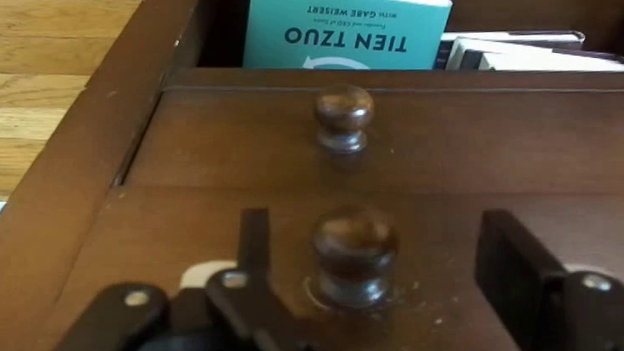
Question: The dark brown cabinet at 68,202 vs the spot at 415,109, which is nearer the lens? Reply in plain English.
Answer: That's the dark brown cabinet at 68,202.

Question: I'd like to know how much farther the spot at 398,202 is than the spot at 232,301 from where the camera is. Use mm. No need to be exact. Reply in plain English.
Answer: Roughly 125mm.

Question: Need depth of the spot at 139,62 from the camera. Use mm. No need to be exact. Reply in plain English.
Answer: I'd say 343mm.

